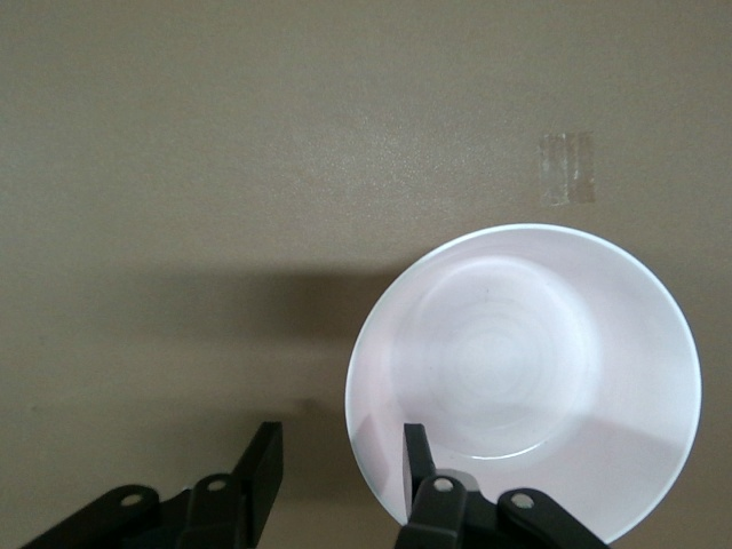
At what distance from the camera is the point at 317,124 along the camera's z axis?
0.600 feet

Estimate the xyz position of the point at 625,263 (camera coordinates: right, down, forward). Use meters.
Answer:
(0.085, -0.005, 0.146)

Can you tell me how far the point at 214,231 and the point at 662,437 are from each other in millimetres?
191

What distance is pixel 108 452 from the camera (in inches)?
7.75

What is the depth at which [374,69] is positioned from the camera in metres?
0.181

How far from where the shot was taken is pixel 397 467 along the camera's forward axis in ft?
0.554

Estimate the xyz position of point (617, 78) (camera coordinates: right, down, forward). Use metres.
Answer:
(0.102, -0.083, 0.181)

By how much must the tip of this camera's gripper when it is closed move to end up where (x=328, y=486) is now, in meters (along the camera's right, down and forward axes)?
(-0.008, 0.031, 0.034)

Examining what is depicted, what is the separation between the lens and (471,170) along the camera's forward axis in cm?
18.5

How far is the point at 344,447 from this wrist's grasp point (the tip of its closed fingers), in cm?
3.5

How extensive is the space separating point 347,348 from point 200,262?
7.3 centimetres

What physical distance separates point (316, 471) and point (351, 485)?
0.017 meters

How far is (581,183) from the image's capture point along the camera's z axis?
0.185 m

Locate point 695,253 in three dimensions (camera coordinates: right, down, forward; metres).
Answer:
(0.140, -0.011, 0.188)

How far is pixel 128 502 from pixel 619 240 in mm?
197

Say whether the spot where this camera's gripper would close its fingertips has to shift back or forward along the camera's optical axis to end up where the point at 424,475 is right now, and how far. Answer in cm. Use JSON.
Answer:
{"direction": "back", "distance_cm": 4.1}

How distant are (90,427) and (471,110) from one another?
0.706 ft

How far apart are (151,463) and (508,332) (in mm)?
169

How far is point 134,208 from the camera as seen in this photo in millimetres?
186

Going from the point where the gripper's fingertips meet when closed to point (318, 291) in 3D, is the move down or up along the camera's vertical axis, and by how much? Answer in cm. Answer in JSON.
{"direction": "up", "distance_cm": 5.7}

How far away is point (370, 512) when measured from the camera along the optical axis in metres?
0.199

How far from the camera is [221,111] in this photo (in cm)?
18.2
